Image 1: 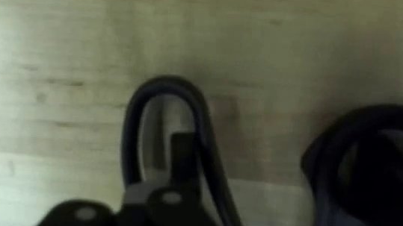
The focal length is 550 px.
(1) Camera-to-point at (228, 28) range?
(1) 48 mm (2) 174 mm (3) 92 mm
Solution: (2) 174 mm
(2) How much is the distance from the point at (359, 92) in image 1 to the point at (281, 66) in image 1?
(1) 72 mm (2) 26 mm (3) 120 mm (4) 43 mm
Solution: (2) 26 mm
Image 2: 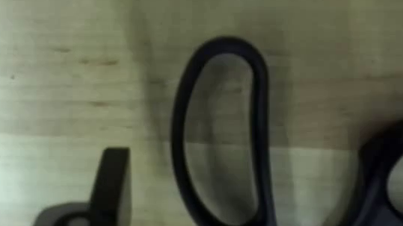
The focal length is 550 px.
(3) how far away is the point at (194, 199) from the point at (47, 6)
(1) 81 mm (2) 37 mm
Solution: (1) 81 mm
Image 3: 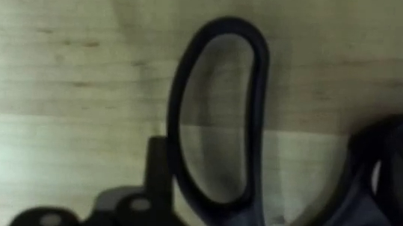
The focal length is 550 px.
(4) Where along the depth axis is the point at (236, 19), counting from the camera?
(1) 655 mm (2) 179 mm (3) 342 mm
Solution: (2) 179 mm
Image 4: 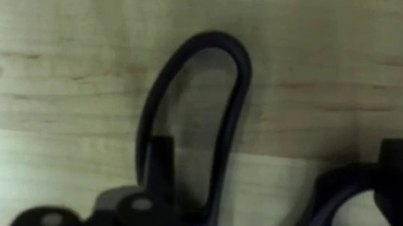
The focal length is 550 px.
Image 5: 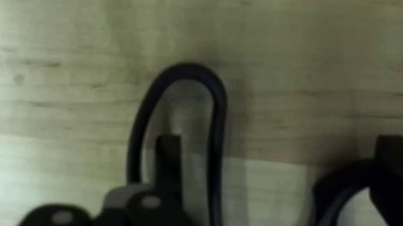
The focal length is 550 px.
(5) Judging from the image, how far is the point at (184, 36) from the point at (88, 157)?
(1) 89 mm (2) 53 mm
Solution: (2) 53 mm
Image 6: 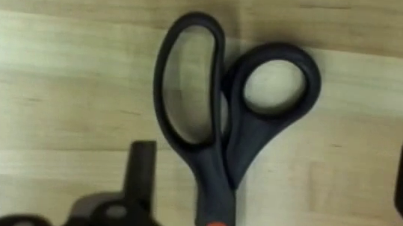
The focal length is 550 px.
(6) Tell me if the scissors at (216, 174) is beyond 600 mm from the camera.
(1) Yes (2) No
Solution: (2) No
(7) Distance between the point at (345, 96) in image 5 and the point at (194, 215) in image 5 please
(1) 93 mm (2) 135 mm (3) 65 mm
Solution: (3) 65 mm
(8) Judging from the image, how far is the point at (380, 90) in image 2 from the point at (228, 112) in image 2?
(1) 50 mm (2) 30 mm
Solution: (1) 50 mm
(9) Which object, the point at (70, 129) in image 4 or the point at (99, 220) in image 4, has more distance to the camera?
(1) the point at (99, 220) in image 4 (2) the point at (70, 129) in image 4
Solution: (2) the point at (70, 129) in image 4
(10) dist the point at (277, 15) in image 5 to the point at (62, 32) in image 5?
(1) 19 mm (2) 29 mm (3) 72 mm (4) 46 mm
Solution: (3) 72 mm
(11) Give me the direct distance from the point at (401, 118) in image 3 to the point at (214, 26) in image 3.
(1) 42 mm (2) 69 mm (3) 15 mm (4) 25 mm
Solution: (2) 69 mm
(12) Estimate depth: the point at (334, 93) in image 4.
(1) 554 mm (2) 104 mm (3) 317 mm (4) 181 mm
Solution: (4) 181 mm
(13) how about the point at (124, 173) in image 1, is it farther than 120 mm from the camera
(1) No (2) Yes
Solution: (2) Yes
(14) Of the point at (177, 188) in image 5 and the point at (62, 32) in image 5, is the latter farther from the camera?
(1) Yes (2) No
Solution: (1) Yes
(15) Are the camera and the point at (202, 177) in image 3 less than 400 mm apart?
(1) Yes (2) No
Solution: (1) Yes
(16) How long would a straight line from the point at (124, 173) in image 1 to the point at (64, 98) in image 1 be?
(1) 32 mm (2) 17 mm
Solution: (1) 32 mm
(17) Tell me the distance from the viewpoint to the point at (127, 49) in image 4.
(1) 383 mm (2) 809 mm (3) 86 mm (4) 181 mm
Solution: (4) 181 mm
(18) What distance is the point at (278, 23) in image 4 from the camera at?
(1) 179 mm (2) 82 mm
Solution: (1) 179 mm
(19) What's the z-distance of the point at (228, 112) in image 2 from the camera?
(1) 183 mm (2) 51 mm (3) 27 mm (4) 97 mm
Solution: (1) 183 mm
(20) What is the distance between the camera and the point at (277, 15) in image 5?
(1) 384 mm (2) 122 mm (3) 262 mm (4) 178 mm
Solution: (4) 178 mm
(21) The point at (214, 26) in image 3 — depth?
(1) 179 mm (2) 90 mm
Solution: (1) 179 mm
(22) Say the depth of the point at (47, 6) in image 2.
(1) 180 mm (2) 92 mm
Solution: (1) 180 mm
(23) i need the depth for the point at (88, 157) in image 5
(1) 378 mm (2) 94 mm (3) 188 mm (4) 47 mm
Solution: (3) 188 mm
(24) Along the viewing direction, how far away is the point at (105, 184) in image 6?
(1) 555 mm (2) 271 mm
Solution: (2) 271 mm
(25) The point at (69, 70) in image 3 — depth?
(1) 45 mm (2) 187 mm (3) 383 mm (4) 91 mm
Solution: (2) 187 mm
